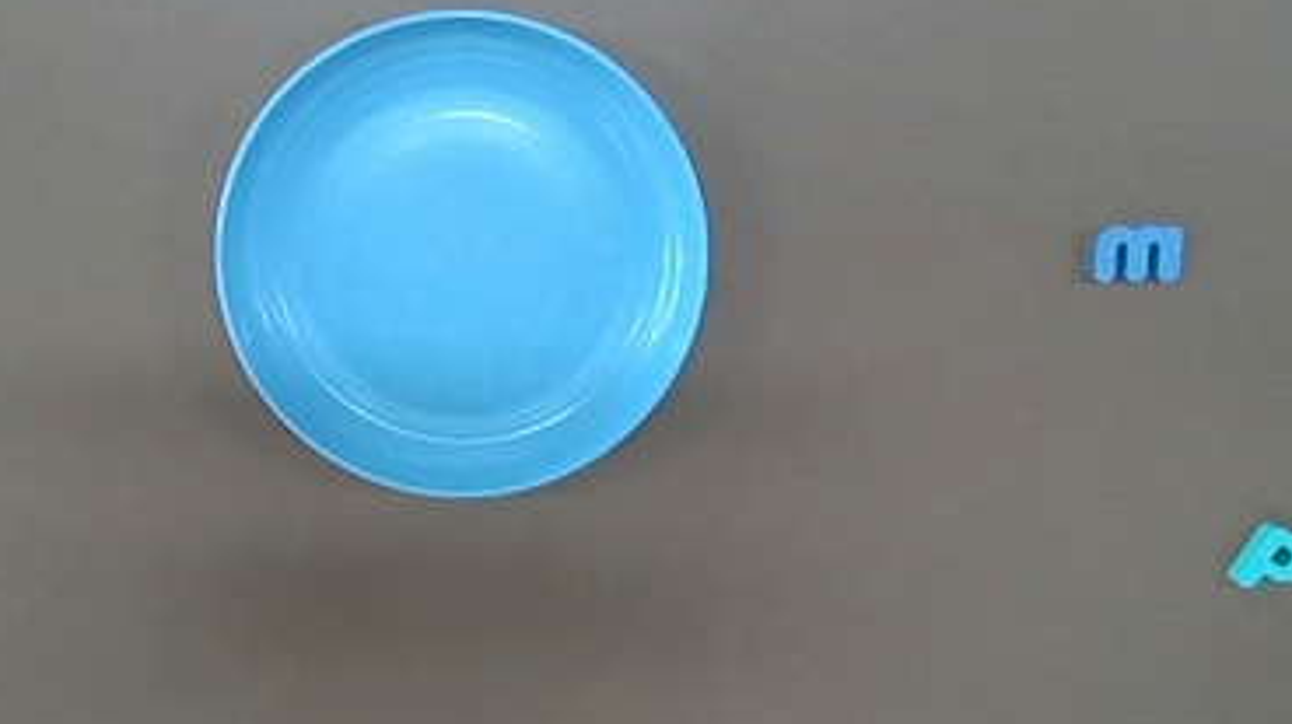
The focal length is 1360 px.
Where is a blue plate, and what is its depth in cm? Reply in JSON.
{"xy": [463, 253], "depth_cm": 55.9}
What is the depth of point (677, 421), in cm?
58.1
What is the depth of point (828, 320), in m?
0.57
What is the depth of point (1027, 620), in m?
0.60
